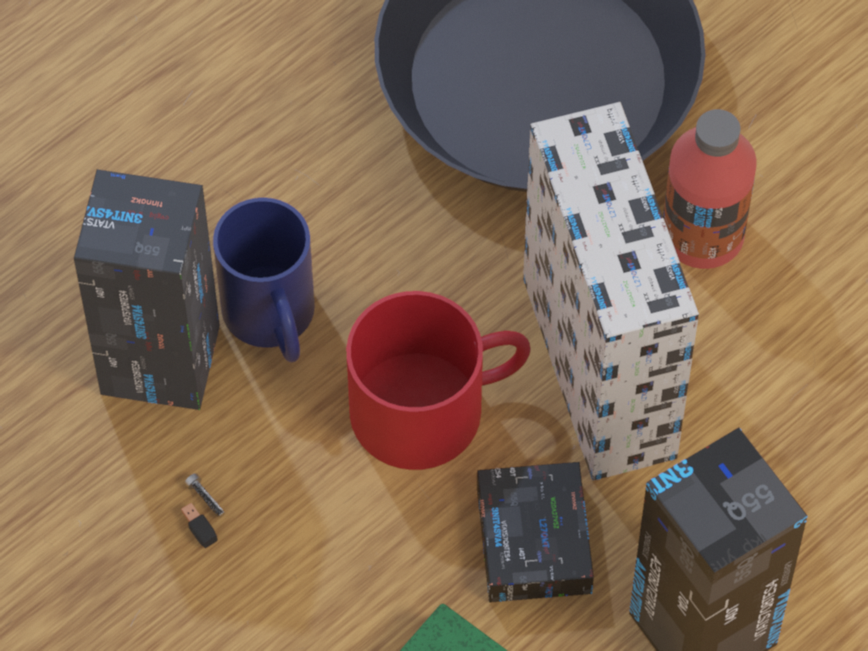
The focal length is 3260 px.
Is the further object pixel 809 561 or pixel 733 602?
pixel 809 561

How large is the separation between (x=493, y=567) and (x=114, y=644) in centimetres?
26.0

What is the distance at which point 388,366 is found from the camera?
2.285m

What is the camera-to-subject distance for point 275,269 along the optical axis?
232.2 centimetres

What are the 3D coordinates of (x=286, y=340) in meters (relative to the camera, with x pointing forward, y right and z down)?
(2.223, -0.100, 0.010)

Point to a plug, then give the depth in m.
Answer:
[199, 526], 2.218 m

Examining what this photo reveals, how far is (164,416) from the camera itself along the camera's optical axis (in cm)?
227.1

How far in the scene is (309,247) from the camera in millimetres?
2229

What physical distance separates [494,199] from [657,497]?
1.323 feet

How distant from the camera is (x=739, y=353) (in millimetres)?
2294

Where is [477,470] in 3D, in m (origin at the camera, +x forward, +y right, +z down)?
(2.219, 0.030, 0.099)

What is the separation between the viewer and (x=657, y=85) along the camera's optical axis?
2.395 metres

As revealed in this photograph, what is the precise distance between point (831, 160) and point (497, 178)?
0.798 ft

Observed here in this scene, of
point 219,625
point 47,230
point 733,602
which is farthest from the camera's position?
point 47,230

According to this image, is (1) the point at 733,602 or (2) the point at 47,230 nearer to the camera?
(1) the point at 733,602

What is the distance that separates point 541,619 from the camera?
7.212 ft

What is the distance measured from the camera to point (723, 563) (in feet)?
6.535

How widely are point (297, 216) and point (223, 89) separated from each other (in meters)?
0.199
